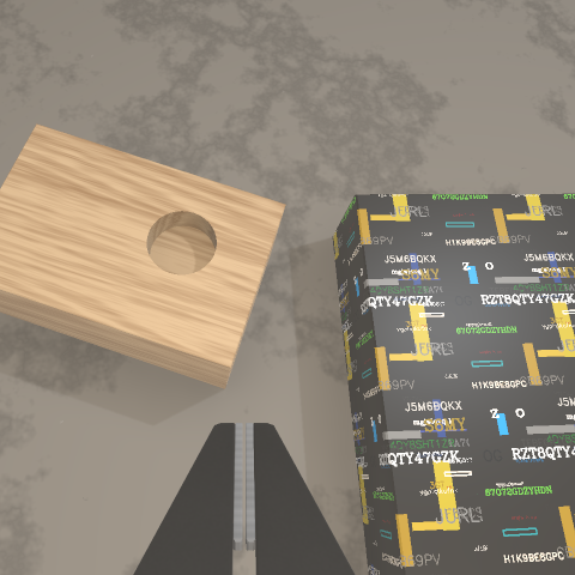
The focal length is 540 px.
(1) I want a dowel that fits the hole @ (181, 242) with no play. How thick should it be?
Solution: 3.2 cm
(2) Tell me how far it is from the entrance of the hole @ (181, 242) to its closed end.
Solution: 1.6 cm
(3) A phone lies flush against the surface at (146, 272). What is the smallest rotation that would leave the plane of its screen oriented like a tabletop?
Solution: 0°
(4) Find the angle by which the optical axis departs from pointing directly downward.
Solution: 21°
